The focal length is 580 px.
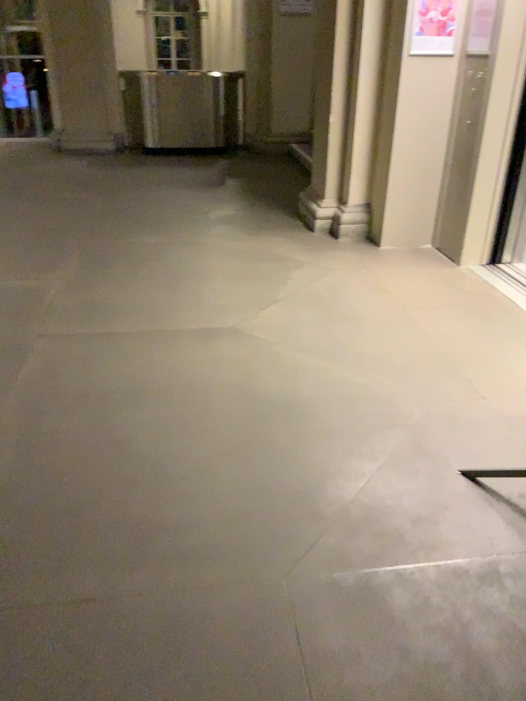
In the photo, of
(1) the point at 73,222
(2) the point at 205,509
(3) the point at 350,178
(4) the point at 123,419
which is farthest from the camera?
(1) the point at 73,222

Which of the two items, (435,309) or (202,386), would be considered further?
(435,309)

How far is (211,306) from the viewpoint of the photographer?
136 inches

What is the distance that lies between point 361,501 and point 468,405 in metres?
0.82

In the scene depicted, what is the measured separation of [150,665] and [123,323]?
2043 millimetres

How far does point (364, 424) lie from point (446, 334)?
104cm

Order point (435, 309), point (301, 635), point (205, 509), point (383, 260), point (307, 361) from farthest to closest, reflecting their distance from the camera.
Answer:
point (383, 260) > point (435, 309) > point (307, 361) > point (205, 509) > point (301, 635)

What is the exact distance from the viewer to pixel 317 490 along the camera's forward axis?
206cm

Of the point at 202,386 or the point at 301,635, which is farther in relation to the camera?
the point at 202,386

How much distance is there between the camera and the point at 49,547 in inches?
70.6

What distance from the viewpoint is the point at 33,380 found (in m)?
2.67

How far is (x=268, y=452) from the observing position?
2.24 metres

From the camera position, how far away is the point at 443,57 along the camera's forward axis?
156 inches

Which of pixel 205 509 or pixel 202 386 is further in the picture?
pixel 202 386

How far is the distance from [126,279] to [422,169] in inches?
90.1

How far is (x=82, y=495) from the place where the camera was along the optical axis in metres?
2.00

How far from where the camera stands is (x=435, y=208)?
4.43 m

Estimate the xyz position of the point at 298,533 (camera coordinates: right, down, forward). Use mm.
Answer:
(117, 611, 1870)

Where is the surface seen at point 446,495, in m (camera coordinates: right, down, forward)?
(0.64, 0.53, 2.03)

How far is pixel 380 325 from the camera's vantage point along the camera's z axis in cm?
326

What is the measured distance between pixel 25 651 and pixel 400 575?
1047mm

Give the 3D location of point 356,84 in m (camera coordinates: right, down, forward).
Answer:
(0.70, -1.93, 4.36)

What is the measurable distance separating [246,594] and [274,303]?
209cm
